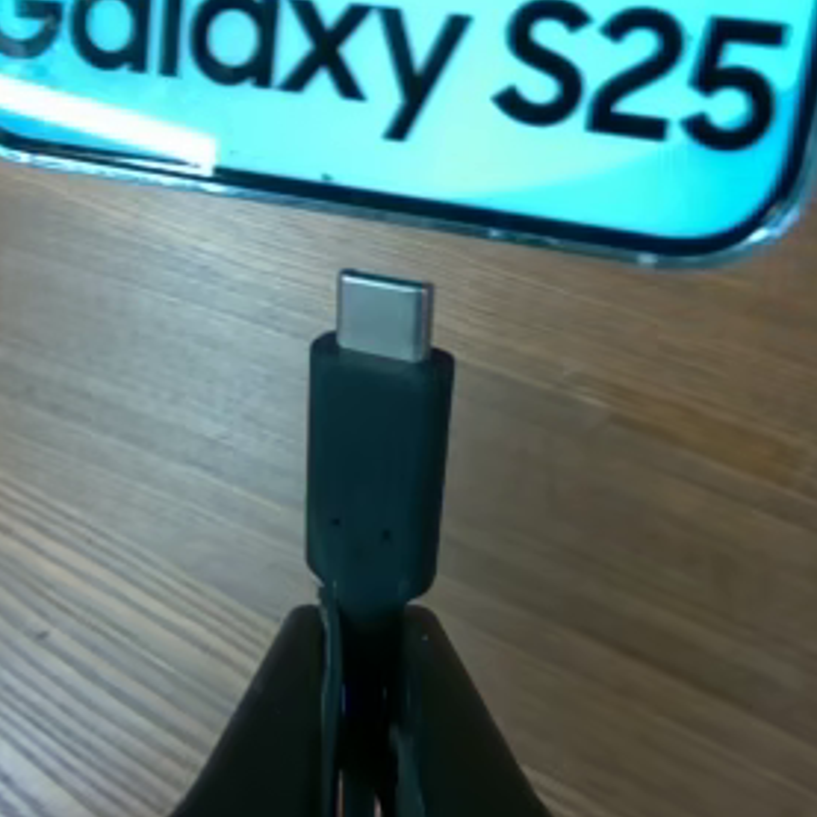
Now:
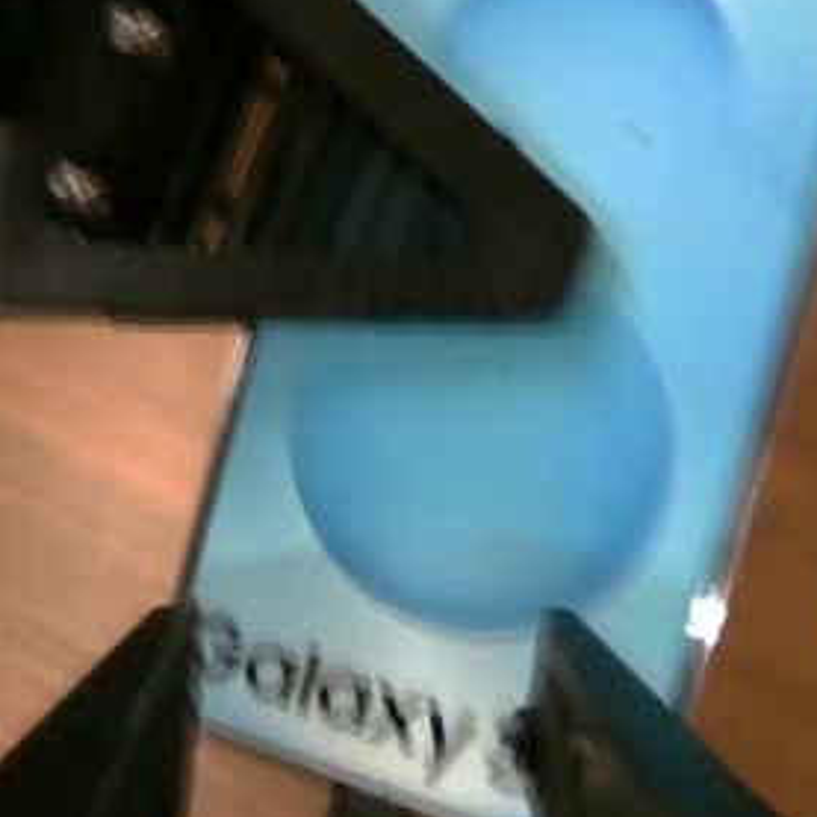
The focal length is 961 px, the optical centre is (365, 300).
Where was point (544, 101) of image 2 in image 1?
out of view
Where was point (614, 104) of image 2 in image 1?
out of view
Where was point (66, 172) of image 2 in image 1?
out of view
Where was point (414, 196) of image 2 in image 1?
out of view
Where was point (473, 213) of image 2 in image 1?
out of view
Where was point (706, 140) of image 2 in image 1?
out of view
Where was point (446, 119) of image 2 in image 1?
out of view
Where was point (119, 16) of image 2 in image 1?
out of view
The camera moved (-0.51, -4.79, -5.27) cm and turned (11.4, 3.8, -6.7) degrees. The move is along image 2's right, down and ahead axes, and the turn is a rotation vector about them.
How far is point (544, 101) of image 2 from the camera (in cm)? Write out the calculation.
Same point in image 1: out of view, so can't triangulate
Depth ≈ 12.0 cm
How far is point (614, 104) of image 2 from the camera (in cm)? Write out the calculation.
Same point in image 1: out of view, so can't triangulate
Depth ≈ 11.8 cm
